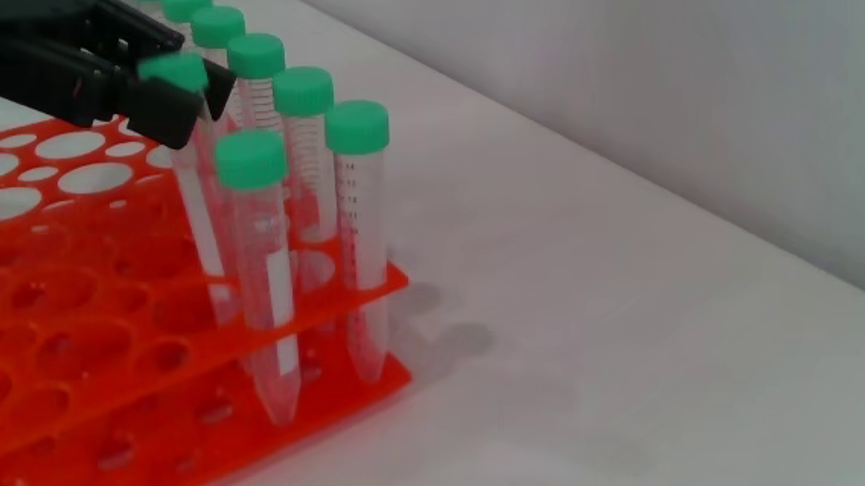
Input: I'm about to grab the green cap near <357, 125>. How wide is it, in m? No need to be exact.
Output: My estimate is 0.02 m.
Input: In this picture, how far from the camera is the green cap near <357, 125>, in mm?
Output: 293 mm.
